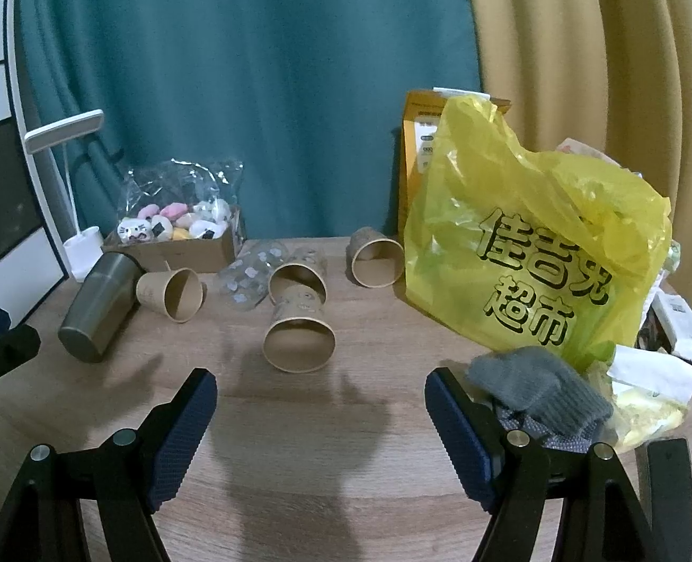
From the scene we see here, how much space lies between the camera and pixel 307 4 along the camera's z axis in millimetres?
352

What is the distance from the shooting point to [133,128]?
45.3cm

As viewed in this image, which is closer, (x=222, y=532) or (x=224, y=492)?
(x=222, y=532)

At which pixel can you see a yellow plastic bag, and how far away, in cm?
(538, 255), 30.5 cm

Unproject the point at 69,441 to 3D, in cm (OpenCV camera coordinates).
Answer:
(-29.8, 17.7, 22.7)

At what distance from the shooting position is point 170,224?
47.3cm

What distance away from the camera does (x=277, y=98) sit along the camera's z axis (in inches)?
18.21

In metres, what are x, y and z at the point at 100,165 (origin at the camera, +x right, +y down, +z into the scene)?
(-0.457, -0.222, 0.461)

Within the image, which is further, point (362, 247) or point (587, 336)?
point (362, 247)

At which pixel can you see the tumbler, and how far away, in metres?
[101, 307], 0.332 metres

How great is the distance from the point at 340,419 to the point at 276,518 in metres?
0.110

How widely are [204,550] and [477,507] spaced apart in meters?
0.217

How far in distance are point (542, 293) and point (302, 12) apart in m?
0.492

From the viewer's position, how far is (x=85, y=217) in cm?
52.6

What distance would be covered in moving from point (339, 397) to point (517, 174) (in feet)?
0.880

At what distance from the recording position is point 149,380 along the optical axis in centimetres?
31.4

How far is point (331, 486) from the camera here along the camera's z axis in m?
0.227

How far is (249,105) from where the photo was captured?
469mm

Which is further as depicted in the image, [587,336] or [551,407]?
[587,336]
